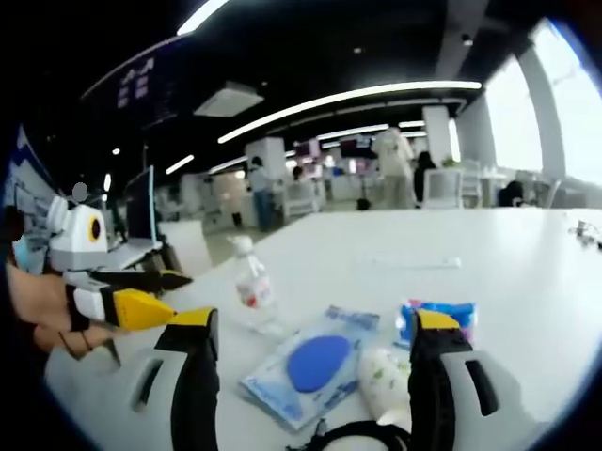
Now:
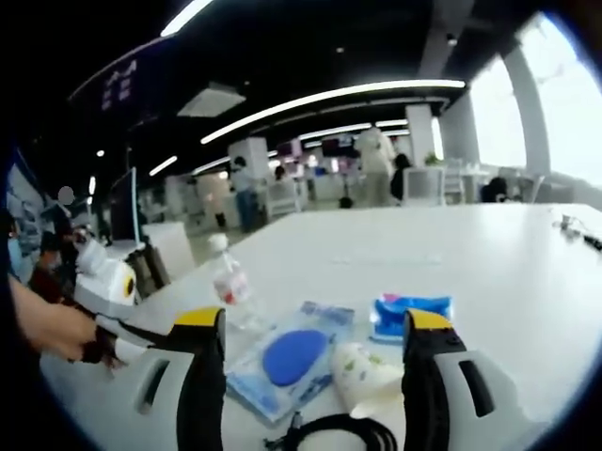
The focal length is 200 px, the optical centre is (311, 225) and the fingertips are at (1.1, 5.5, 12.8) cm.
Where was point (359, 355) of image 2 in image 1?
[387, 362]
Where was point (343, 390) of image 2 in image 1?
[371, 397]
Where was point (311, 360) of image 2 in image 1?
[337, 366]
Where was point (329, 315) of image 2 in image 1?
[354, 320]
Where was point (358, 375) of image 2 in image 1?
[388, 383]
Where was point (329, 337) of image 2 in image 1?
[354, 343]
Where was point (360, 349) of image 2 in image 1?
[389, 356]
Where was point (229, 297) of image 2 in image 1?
[252, 300]
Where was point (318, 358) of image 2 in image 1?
[343, 364]
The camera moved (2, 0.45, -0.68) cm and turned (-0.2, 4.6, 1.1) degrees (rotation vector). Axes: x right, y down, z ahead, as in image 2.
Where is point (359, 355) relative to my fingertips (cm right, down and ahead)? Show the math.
In image 1: (387, 362)
Lens distortion: too large to triangulate
Depth by eye ≈ 18.0 cm
Right of the camera ≈ 5.2 cm
Down from the camera ≈ 14.2 cm
Offset = (right, down, depth) - fingertips = (5.2, 14.2, 18.0) - (1.1, 5.5, 12.8) = (4.1, 8.7, 5.2) cm
Between the fingers? no
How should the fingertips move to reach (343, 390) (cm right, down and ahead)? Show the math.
In image 1: (371, 397)
Lens distortion: too large to triangulate
Depth by eye ≈ 15.0 cm
Right of the camera ≈ 3.3 cm
Down from the camera ≈ 16.9 cm
Offset = (right, down, depth) - fingertips = (3.3, 16.9, 15.0) - (1.1, 5.5, 12.8) = (2.2, 11.4, 2.2) cm
Between the fingers? no
